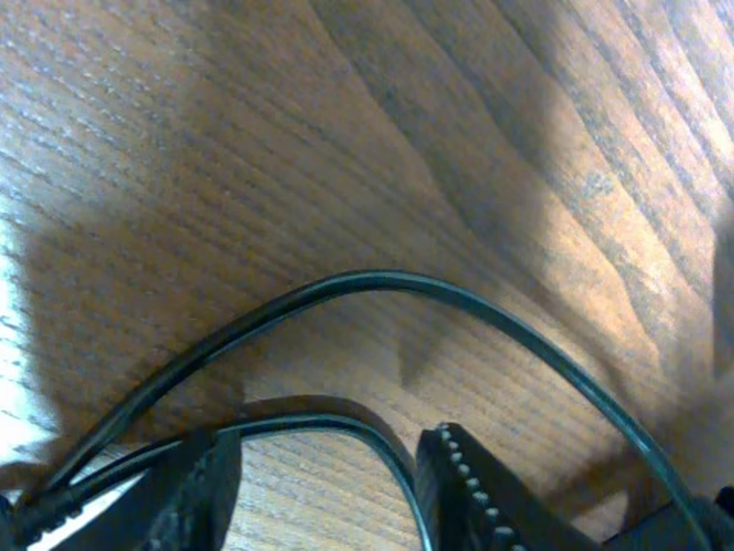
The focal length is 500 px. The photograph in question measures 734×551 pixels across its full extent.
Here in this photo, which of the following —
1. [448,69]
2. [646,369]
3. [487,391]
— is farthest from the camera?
[646,369]

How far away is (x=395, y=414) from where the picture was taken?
0.376 ft

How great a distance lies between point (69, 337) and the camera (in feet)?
0.271

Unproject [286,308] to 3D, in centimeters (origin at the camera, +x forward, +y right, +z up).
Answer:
(9.7, -1.6, -0.6)

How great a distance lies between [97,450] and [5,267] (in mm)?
37

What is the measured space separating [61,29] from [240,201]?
1.50 inches

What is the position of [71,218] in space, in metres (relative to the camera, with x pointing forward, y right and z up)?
(0.079, -0.049, 0.010)

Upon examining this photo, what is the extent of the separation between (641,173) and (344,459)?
100 mm

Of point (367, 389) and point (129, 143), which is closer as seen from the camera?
point (129, 143)

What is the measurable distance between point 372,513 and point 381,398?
3.0 centimetres

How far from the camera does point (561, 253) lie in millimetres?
123

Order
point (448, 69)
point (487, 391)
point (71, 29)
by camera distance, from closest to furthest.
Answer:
point (71, 29)
point (448, 69)
point (487, 391)

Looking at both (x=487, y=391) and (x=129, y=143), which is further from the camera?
(x=487, y=391)

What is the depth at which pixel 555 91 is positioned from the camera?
4.39 inches

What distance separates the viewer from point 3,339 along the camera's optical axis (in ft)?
0.257

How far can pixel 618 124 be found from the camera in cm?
12.1

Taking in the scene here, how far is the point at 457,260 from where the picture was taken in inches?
4.40

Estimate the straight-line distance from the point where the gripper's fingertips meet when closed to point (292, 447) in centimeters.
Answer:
1.4

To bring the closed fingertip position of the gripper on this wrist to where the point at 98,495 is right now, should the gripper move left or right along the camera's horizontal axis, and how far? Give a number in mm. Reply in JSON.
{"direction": "left", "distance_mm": 42}

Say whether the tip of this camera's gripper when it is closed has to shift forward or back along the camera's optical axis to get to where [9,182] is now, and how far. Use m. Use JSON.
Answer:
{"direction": "back", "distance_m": 0.021}

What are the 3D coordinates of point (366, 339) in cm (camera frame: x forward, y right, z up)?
(10.7, 0.0, -1.4)

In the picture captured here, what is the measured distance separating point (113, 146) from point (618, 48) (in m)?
0.109

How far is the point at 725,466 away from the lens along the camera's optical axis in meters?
0.175

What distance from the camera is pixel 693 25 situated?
0.404 feet

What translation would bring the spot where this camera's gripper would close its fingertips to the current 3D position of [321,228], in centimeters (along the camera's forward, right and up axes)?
(0.2, 0.0, 4.3)

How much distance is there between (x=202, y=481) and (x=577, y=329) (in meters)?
0.098

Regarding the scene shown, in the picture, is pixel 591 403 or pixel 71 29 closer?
pixel 71 29
